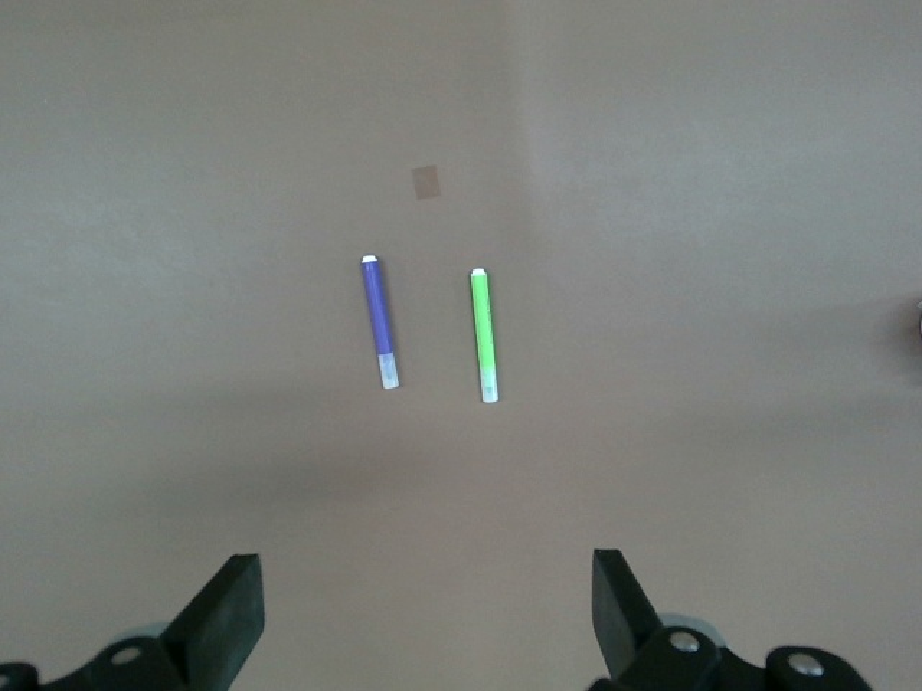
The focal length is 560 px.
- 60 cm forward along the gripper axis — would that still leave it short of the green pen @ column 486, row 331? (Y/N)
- N
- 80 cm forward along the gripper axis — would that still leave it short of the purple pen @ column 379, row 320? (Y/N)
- N
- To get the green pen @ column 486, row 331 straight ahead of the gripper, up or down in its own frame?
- Up
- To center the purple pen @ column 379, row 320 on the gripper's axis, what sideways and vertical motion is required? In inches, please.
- Left by 3.0 in; up by 2.3 in
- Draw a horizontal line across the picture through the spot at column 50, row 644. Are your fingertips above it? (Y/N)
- Y
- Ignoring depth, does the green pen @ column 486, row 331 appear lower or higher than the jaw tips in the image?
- Higher
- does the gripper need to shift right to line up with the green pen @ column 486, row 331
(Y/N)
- Y
